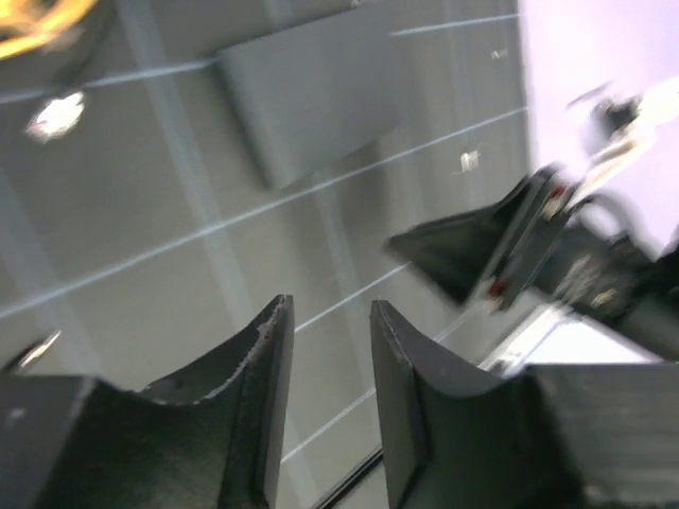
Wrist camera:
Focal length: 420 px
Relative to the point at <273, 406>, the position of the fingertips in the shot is higher.
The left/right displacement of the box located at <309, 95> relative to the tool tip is 1.8 cm left.
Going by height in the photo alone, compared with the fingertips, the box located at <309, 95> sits higher.
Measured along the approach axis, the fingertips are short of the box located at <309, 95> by 20.6 cm.
